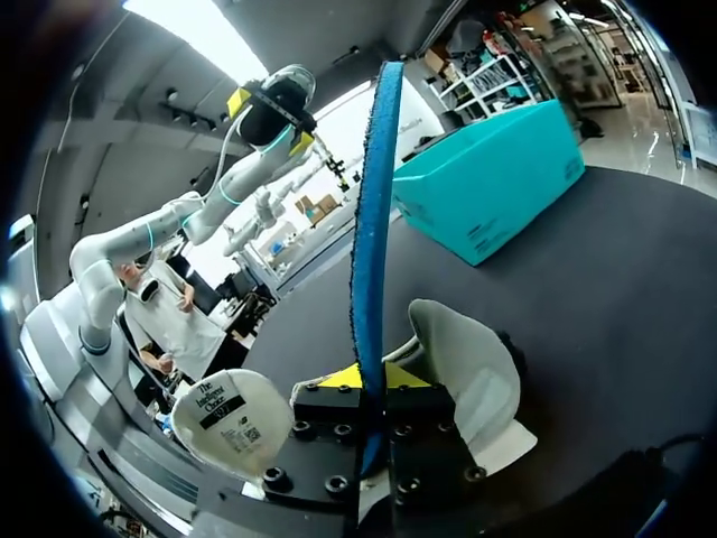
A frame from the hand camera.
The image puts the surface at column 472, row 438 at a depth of 101 mm.
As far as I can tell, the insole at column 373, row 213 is 75 mm from the camera.
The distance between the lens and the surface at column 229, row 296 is 4697 mm.
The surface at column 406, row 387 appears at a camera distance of 86 mm.
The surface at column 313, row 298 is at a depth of 654 mm.
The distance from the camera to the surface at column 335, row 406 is 72 mm.
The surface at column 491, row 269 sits 275 mm from the camera.
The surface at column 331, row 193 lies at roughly 4253 mm from the camera.
